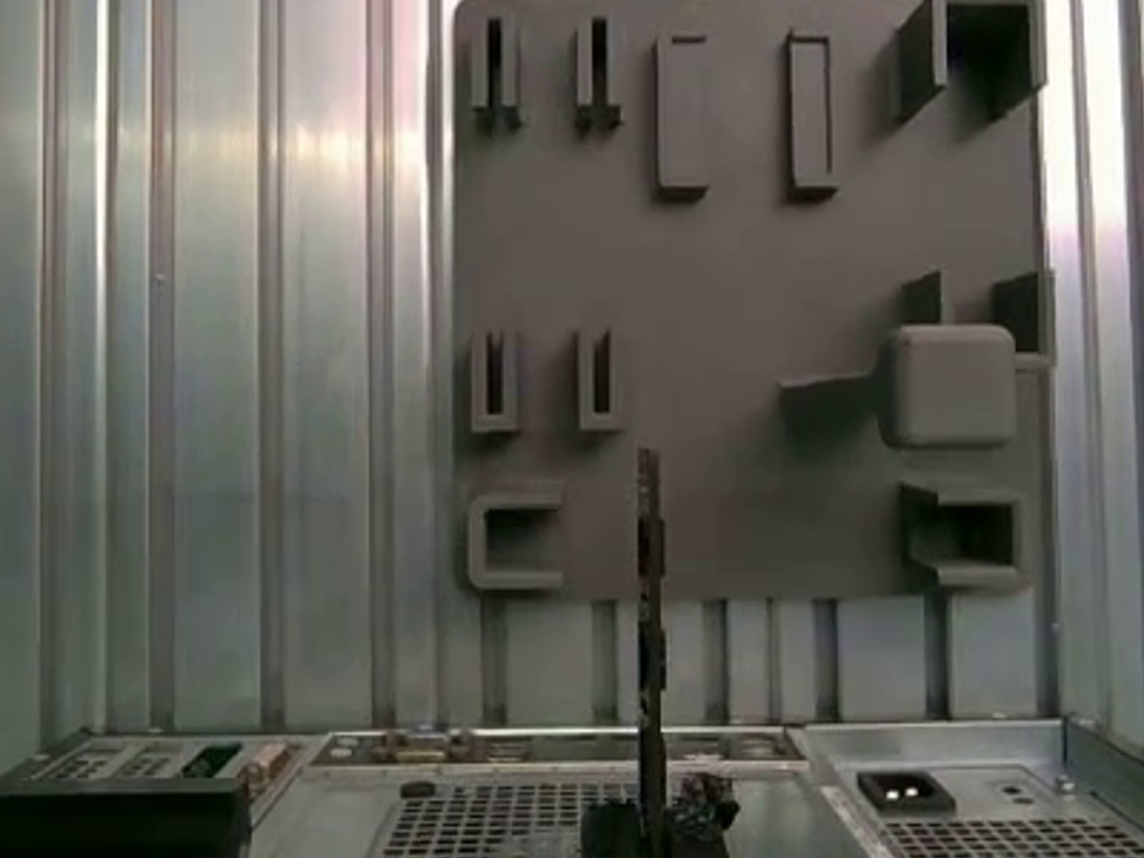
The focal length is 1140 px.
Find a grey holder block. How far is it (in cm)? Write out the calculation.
Location: (959, 530)
Edges: (905, 539), (1019, 539)
Span in pixels = 1019 - 905 = 114 px
True span ≈ 3.8 cm
Depth = focal length * true span / span in pixels = 1140 * 3.8 / 114 = 38.0 cm
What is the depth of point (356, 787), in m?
0.331
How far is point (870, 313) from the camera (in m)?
0.402
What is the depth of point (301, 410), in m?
0.406
